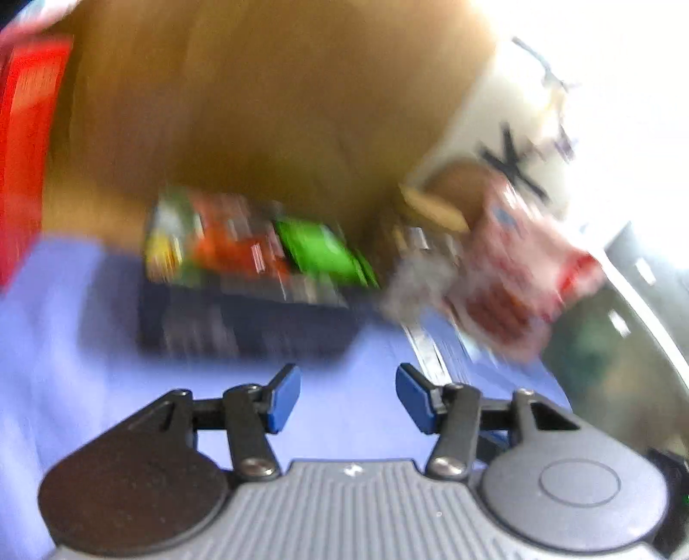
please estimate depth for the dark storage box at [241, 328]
Approximately 219 millimetres.

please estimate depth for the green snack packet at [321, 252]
Approximately 280 millimetres.

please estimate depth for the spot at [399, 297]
Approximately 361 millimetres.

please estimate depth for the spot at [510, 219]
Approximately 396 millimetres.

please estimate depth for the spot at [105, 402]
Approximately 153 millimetres.

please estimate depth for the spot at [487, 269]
Approximately 423 millimetres.

